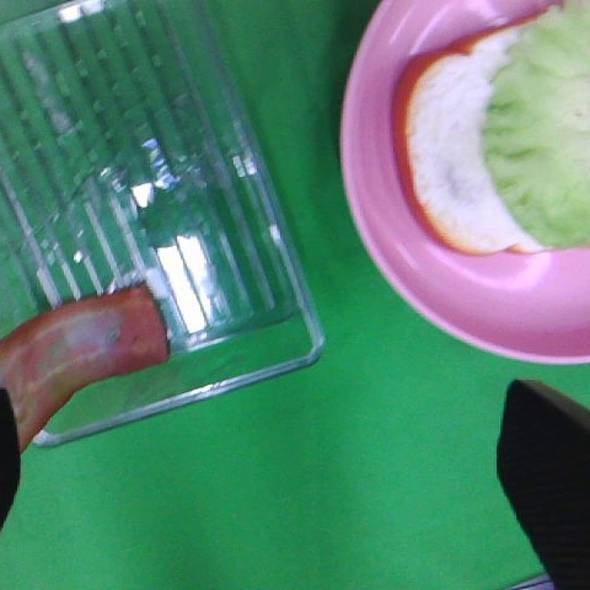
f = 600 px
Along the tool axis, the pink plate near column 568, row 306 sits beyond the tool tip by 17.0cm.
The left/right gap between the gripper fingers and the pink plate measures 15.5cm to the right.
